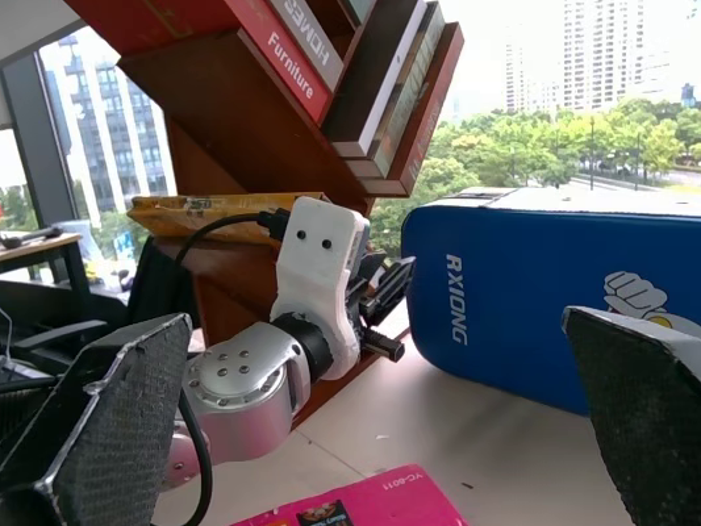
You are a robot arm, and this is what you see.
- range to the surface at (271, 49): 37 centimeters
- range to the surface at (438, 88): 50 centimeters
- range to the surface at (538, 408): 45 centimeters
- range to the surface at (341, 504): 31 centimeters
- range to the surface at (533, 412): 44 centimeters
